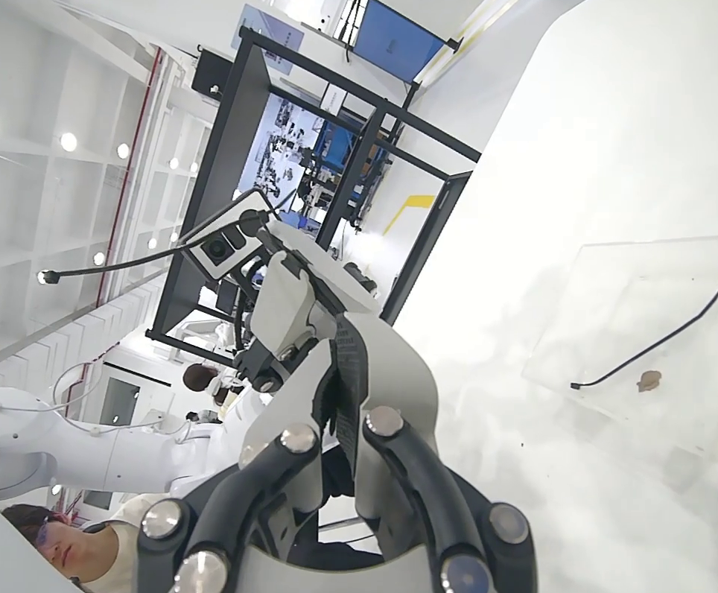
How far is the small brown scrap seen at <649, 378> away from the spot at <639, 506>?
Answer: 2.7 inches
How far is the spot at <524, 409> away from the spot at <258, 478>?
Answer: 10.2 inches
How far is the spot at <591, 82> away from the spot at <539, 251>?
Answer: 7.3 inches
